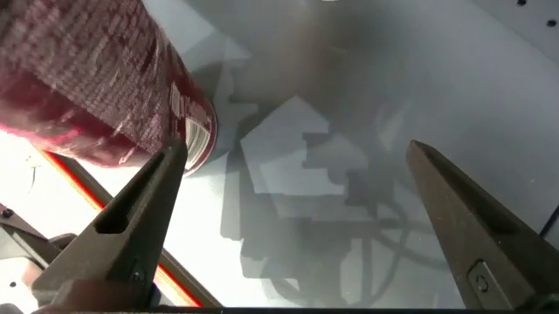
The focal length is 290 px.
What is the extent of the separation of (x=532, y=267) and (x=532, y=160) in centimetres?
20.6

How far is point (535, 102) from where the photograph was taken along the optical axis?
9.18 inches

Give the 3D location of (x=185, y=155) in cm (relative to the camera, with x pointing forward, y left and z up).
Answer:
(12.2, 4.1, 0.0)

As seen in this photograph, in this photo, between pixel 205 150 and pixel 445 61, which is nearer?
pixel 205 150

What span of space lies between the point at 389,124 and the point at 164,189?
0.570ft

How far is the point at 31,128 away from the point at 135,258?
4.8 centimetres

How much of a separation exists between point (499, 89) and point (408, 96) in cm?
8.0

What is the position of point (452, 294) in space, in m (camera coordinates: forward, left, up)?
(0.190, -0.115, -0.092)

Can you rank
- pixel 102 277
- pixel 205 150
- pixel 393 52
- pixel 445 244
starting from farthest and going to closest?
pixel 393 52
pixel 205 150
pixel 445 244
pixel 102 277

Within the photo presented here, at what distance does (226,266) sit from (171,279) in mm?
34

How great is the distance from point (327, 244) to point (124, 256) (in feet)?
0.469

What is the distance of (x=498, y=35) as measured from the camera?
0.246 metres

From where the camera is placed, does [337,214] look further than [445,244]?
Yes

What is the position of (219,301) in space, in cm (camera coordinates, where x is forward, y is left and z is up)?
(17.5, 3.8, -8.9)

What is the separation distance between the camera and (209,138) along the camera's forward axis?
175mm

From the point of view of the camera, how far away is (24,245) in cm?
30.2

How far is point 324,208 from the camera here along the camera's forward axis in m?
0.195

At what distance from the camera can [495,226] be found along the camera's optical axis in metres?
0.081

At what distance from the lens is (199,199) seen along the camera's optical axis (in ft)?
0.620

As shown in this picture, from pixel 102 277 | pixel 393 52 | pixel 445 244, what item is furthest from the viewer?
pixel 393 52

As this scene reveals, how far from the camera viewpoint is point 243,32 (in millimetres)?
223

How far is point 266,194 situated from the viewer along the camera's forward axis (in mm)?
193
